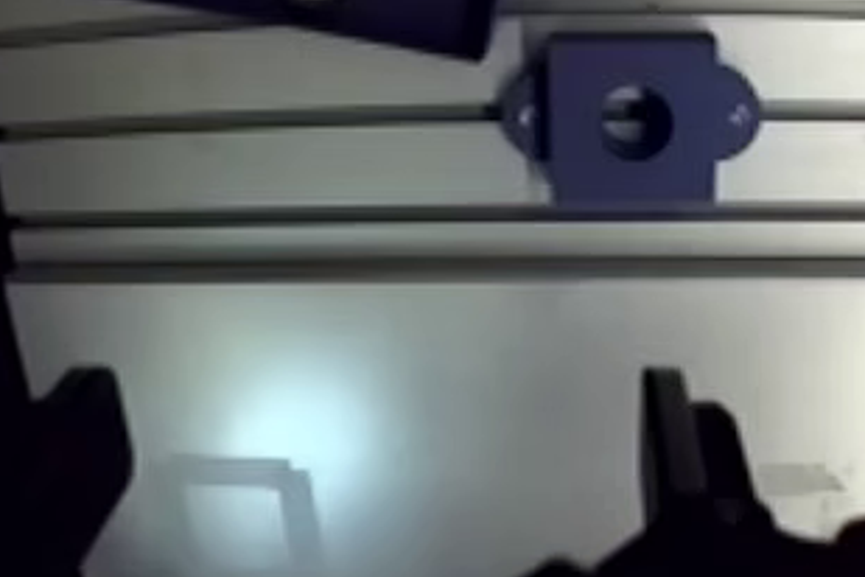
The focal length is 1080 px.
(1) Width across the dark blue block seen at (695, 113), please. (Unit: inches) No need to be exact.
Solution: For the dark blue block seen at (695, 113), the width is 3 inches.
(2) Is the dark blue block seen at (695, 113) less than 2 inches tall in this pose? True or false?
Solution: true
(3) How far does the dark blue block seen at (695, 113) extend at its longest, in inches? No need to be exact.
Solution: Measured end to end, the dark blue block seen at (695, 113) is approximately 5 inches.
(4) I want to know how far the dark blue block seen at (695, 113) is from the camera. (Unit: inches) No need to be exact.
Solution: From the viewpoint of this photo, the dark blue block seen at (695, 113) is 19 inches away.
